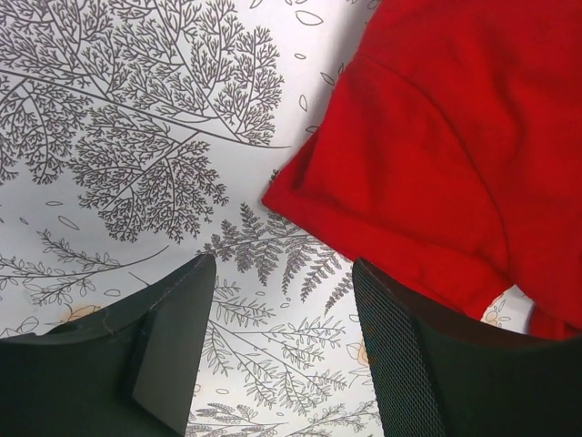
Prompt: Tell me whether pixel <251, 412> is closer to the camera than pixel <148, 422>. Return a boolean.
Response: False

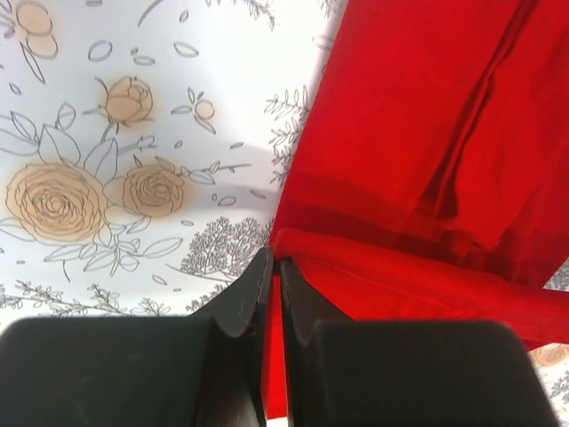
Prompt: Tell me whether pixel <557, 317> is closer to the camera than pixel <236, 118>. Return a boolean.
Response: False

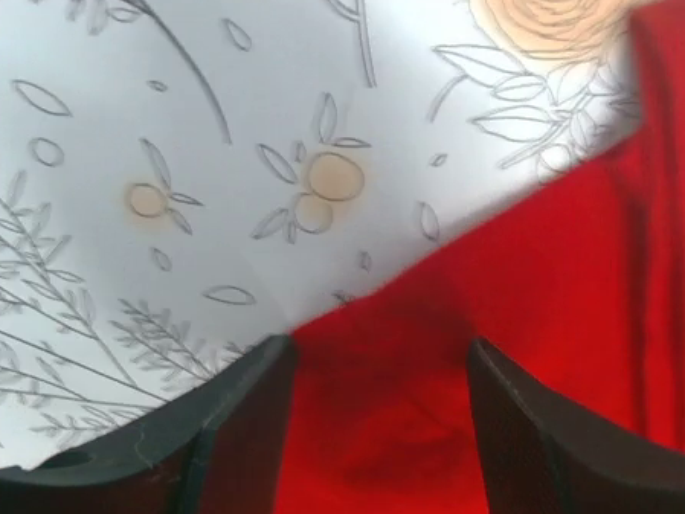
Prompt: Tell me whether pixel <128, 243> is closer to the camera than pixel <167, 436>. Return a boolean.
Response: False

